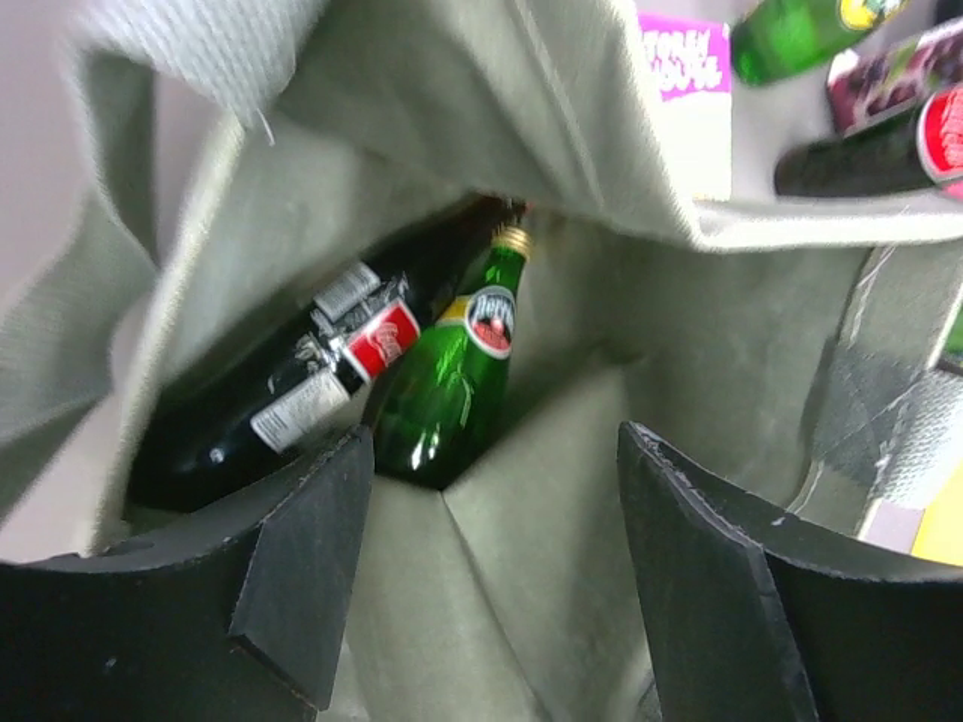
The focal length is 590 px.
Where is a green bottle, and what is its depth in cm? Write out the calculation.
Pixel: (432, 420)
Edge pixels: (425, 331), (503, 393)
Size in the image = √((503 − 425)² + (393 − 331)²) = 100 px
True size ≈ 6.2 cm
Depth = focal length × true size ÷ size in the image = 590 × 6.2 ÷ 100 = 36.6 cm
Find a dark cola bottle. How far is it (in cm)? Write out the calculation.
Pixel: (252, 420)
Edge pixels: (297, 315), (357, 392)
Size in the image = √((357 − 297)² + (392 − 315)²) = 98 px
True size ≈ 5.5 cm
Depth = focal length × true size ÷ size in the image = 590 × 5.5 ÷ 98 = 33.1 cm
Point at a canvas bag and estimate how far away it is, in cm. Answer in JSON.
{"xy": [780, 360], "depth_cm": 19.7}
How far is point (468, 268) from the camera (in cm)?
36.3
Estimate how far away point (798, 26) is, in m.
0.42
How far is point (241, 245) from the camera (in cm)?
35.9
